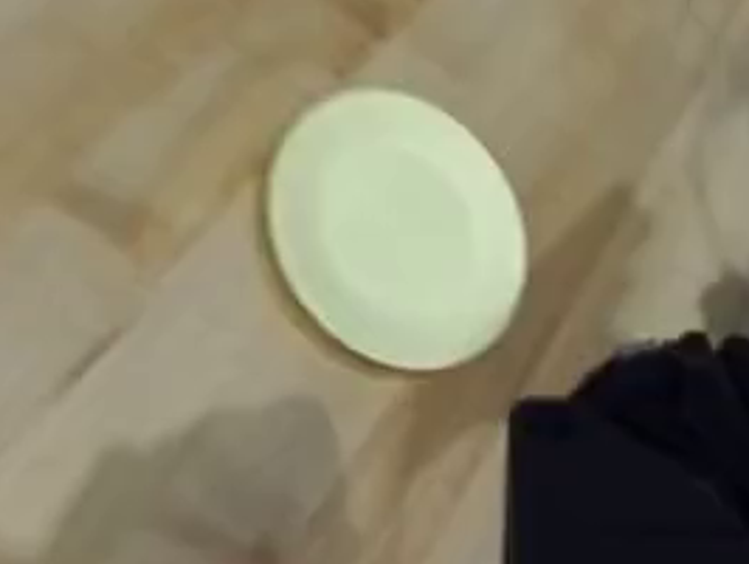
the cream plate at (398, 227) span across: 116 mm
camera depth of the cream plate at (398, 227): 404 mm
